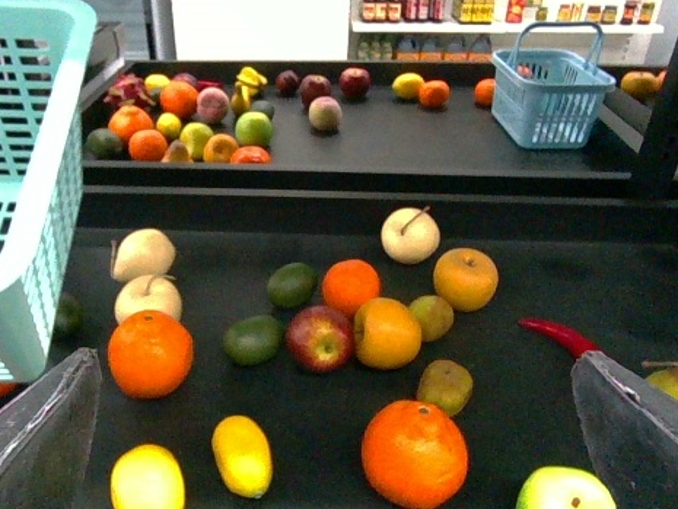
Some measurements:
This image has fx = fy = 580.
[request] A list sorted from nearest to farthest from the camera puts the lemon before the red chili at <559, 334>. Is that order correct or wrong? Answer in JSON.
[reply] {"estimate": "correct"}
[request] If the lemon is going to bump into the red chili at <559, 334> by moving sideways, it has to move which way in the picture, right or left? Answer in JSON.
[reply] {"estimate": "right"}
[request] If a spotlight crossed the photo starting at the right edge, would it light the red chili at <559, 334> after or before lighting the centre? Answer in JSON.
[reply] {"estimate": "before"}
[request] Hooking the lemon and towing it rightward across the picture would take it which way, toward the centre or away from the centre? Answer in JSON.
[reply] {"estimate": "toward the centre"}
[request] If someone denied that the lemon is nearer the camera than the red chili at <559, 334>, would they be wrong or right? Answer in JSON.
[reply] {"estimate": "wrong"}
